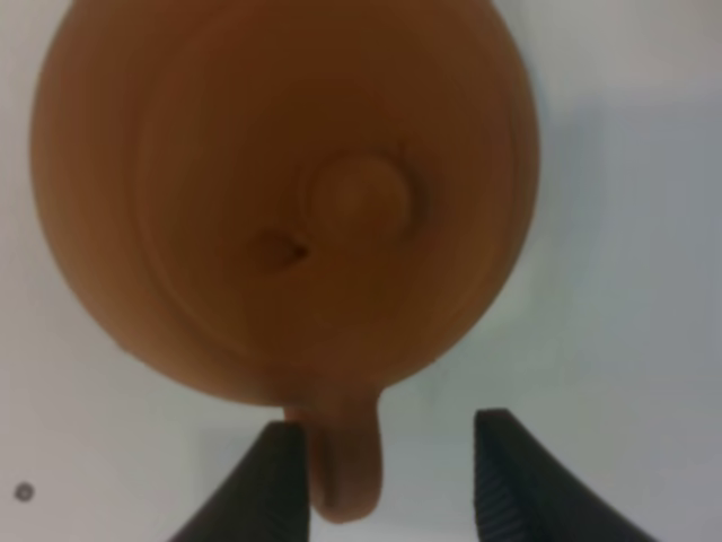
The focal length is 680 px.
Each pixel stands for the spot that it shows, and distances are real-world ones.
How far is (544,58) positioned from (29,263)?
0.133 metres

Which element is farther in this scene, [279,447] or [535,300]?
[535,300]

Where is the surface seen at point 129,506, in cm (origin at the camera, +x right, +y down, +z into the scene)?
(-5.7, 5.7, 17.1)

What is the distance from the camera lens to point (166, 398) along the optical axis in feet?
0.550

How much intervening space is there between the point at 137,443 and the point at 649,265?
0.146m

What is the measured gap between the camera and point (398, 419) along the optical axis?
0.606 feet

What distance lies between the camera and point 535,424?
0.643ft

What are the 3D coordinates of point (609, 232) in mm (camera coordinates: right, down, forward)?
(69, -12, 189)

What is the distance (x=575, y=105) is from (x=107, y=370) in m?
0.135

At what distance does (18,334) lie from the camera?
0.156m

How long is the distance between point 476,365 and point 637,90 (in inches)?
3.33

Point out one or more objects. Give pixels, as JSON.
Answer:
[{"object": "handle", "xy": [344, 475]}]

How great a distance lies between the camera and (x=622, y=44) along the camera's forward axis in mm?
178

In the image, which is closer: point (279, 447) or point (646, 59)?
point (279, 447)

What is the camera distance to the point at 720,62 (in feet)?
0.609

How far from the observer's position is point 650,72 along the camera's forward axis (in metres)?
0.181

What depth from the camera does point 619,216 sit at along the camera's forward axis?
7.43 inches
